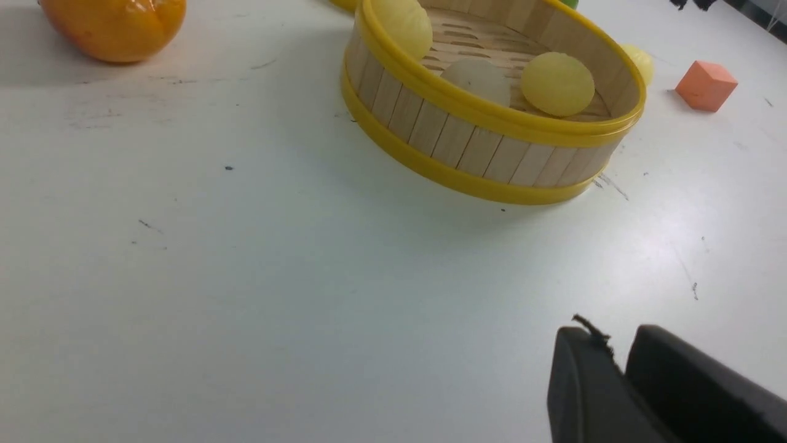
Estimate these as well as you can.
* **breadth of the pale yellow dome-shaped bun at (558, 87):** 0.053 m.
* **lens-to-basket at (509, 154) distance:** 0.353 m.
* **the pale yellow dome-shaped bun at (558, 87) depth from viewpoint:** 0.407 m.
